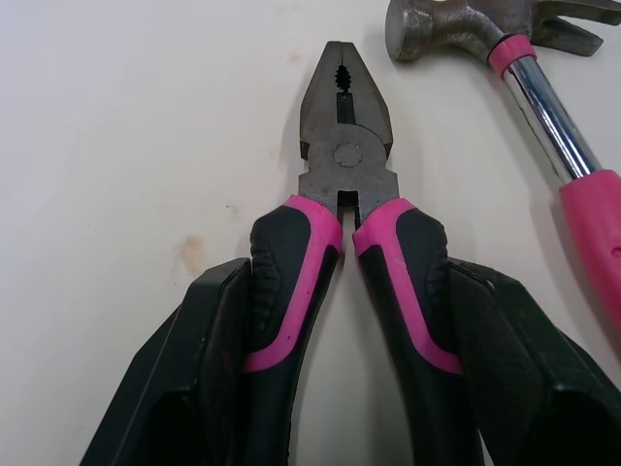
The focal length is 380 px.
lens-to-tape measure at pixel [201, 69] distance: Tape measure not visible.
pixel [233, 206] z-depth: 11.5 cm.
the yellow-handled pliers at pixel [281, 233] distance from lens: Can't see any yellow-handled pliers.
